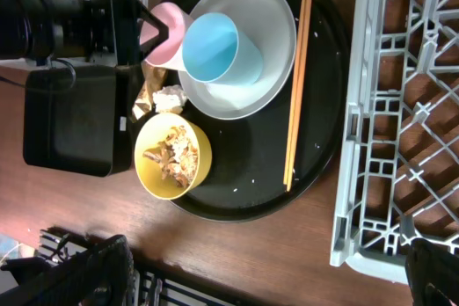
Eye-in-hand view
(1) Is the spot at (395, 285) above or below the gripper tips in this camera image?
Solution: Below.
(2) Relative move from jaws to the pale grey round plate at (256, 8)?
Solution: Left by 1.4 centimetres, up by 8.2 centimetres, forward by 36.0 centimetres.
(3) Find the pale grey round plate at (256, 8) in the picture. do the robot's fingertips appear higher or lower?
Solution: Lower.
